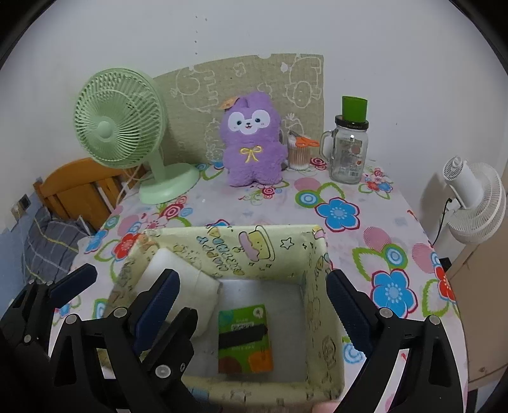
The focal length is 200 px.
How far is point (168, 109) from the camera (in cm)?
44.2
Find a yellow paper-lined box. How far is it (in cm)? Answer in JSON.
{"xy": [286, 245], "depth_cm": 19.2}
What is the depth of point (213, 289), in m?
0.216
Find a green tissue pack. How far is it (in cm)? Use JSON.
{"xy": [244, 337], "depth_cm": 16.3}
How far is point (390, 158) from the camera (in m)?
0.466
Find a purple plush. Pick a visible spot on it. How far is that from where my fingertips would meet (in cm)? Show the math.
Where the fingertips would meet: pixel (254, 271), depth ≈ 12.9 cm
Purple plush: pixel (251, 143), depth ≈ 37.7 cm
Ahead = object depth − fingertip depth = 37.7 − 12.9 = 24.8 cm
Right of the fingertips ≈ -0.4 cm
Down from the fingertips ≈ -18.7 cm
Total distance = √(ahead² + right² + down²) = √(24.8² + (-0.4)² + (-18.7)²) = 31.1 cm
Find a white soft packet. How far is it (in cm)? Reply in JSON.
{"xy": [197, 280], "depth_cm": 20.9}
